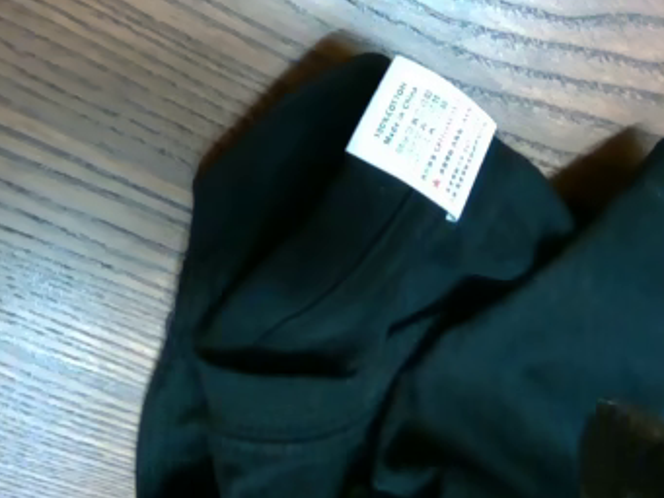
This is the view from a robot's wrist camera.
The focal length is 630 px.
Which one, up or down in the camera frame, makes the tool point straight at the white label? Tell me briefly. Answer: Should be up.
Does the TCP fall short of the bunched black fabric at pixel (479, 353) after 5 cm along its heading? Yes or no? Answer: Yes
How much does the wrist need to advance for the fingertips to be even with the white label? Tell me briefly. Answer: The white label is 8.8 cm ahead.
In image terms, is the bunched black fabric left of the end effector? Yes or no? Answer: No
